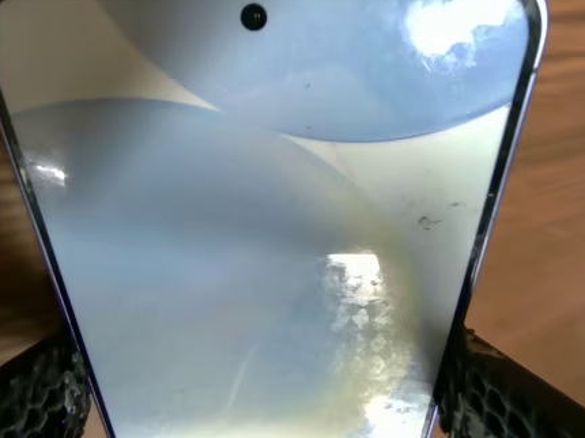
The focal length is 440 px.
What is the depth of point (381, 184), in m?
0.07
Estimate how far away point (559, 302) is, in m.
0.20
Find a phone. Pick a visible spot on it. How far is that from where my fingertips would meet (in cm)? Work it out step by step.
Where the fingertips would meet: pixel (267, 350), depth ≈ 9.5 cm
Phone: pixel (260, 119), depth ≈ 6.6 cm
Ahead = object depth - fingertip depth = 6.6 - 9.5 = -2.9 cm
Right of the fingertips ≈ -0.1 cm
Down from the fingertips ≈ -4.5 cm
Distance = √(ahead² + right² + down²) = √((-2.9)² + (-0.1)² + (-4.5)²) = 5.4 cm
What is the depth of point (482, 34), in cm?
6.1
